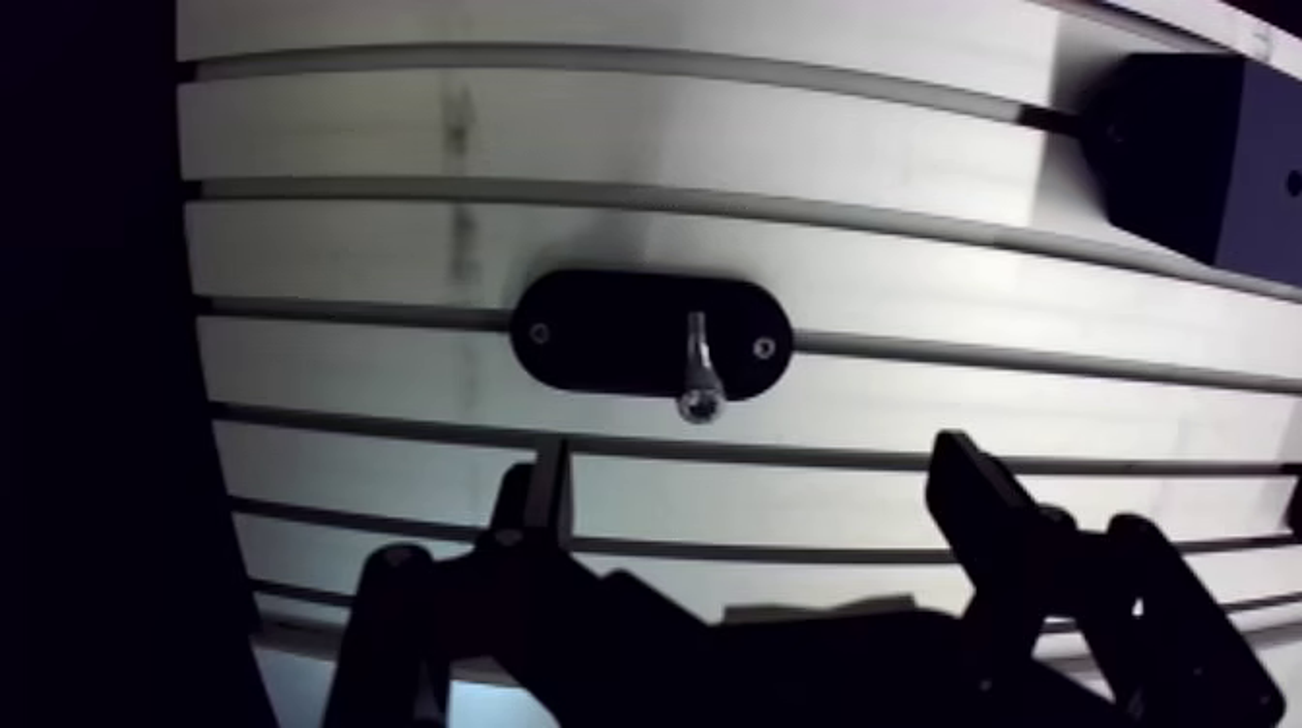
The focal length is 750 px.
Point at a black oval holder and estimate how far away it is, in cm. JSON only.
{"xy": [640, 333], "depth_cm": 26.7}
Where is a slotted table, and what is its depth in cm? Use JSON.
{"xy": [388, 252], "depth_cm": 27.3}
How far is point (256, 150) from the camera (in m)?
0.26
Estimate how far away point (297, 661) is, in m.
0.34
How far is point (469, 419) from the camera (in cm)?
29.7
